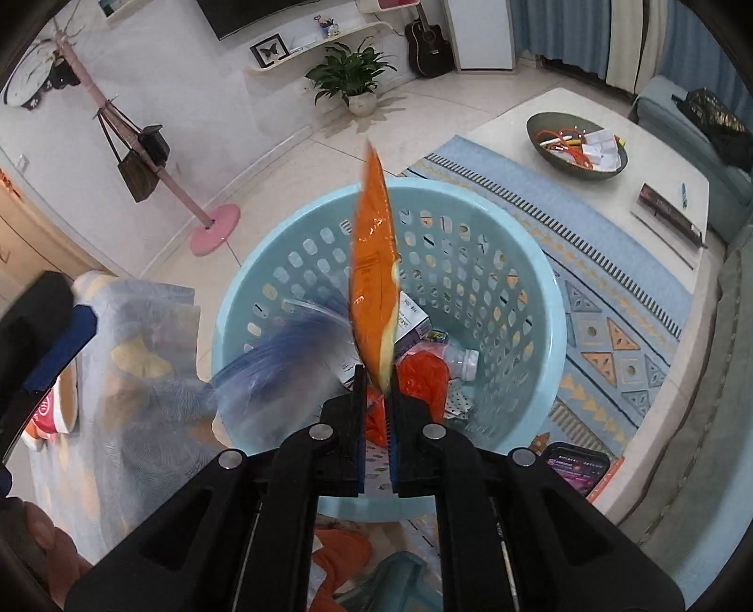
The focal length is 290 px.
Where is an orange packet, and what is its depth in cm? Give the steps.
Position in the image: (375, 290)
Edges: (353, 267), (398, 269)
Apparent span = √((398 - 353)² + (269 - 267)²) = 45 px
Actual span ≈ 1.7 cm
Distance from the camera = focal length × actual span / apparent span = 290 × 1.7 / 45 = 11.0 cm
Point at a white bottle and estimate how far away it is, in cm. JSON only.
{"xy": [461, 362], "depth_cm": 33.5}
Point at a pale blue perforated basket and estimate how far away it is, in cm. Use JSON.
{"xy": [484, 283], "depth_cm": 26.2}
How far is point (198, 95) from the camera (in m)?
1.008
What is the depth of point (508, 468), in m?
0.062
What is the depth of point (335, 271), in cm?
31.5
